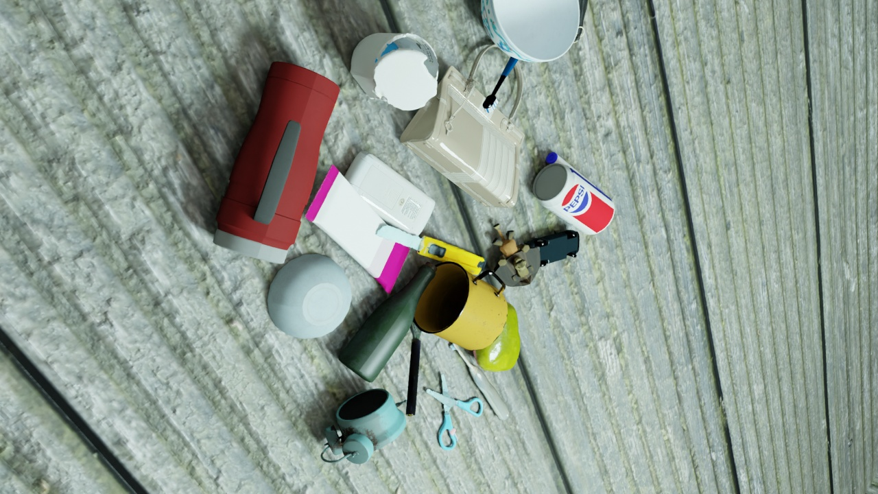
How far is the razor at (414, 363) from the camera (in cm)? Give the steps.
Edge pixels: (416, 325), (410, 416)
Actual size across the view: about 12.2 cm
Size in the image = sqrt((416 - 410)^2 + (416 - 325)^2) = 91 px
Focal length: about 630 px
Depth = focal length * actual size / size in the image = 630 * 12.2 / 91 = 84.5 cm
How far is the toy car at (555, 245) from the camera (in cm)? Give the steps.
Edge pixels: (529, 246), (579, 234)
Actual size across the view: about 8.1 cm
Size in the image = sqrt((579 - 529)^2 + (246 - 234)^2) = 51 px
Depth = focal length * actual size / size in the image = 630 * 8.1 / 51 = 100.1 cm
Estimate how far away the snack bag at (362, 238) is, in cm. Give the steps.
Edge pixels: (318, 189), (402, 267)
Actual size across the view: about 13.8 cm
Size in the image = sqrt((402 - 318)^2 + (267 - 189)^2) = 115 px
Depth = focal length * actual size / size in the image = 630 * 13.8 / 115 = 75.6 cm
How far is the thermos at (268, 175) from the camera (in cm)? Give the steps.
Edge pixels: (309, 69), (246, 255)
Actual size across the view: about 20.5 cm
Size in the image = sqrt((309 - 246)^2 + (255 - 69)^2) = 196 px
Depth = focal length * actual size / size in the image = 630 * 20.5 / 196 = 65.9 cm
